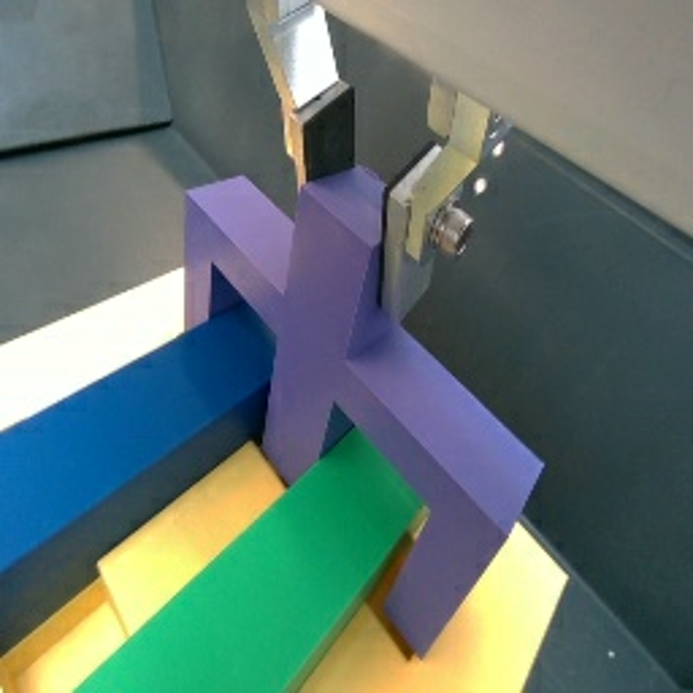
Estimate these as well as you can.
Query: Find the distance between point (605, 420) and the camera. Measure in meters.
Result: 0.239 m
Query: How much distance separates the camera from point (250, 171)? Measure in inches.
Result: 15.2 in
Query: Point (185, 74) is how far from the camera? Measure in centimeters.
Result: 42.4 cm
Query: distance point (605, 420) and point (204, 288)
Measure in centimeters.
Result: 22.4 cm
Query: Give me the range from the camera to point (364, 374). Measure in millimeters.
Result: 139 mm
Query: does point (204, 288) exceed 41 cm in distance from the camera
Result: No
